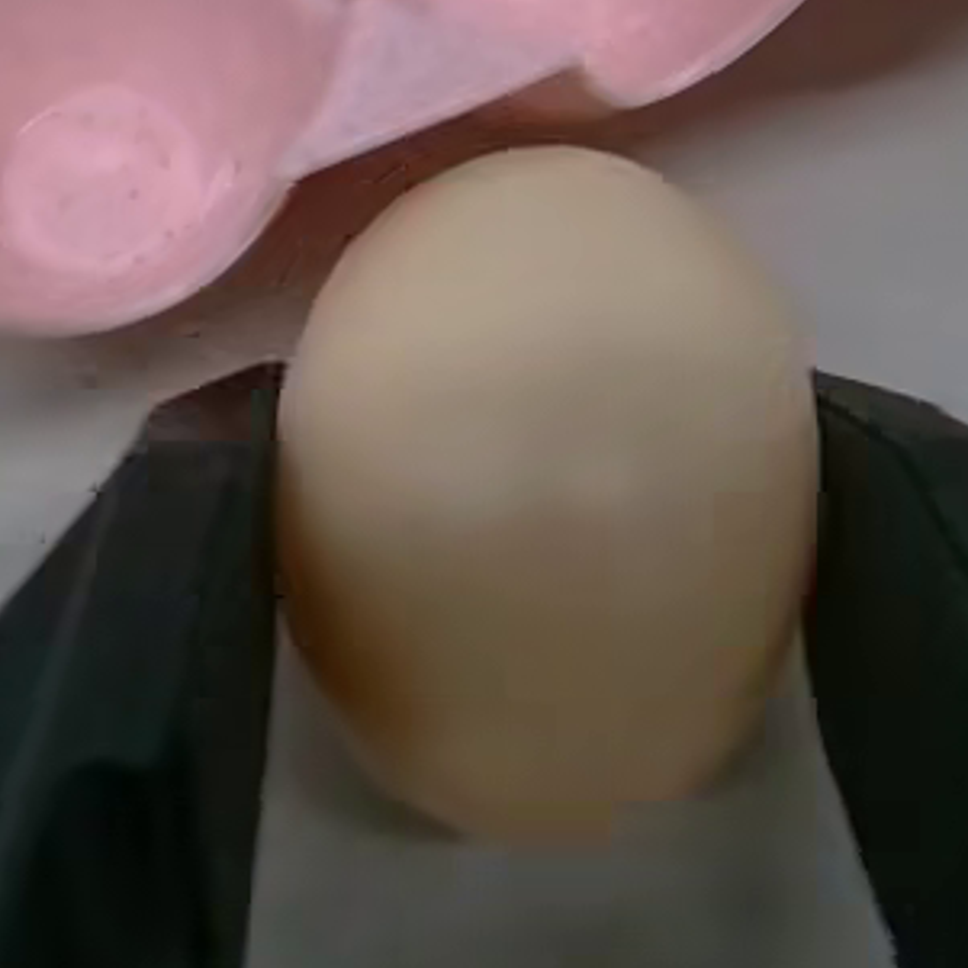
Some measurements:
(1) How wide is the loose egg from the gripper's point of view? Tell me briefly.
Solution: Roughly 3.6 centimeters.
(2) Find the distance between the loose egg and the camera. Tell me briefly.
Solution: The depth is 7.8 centimeters.
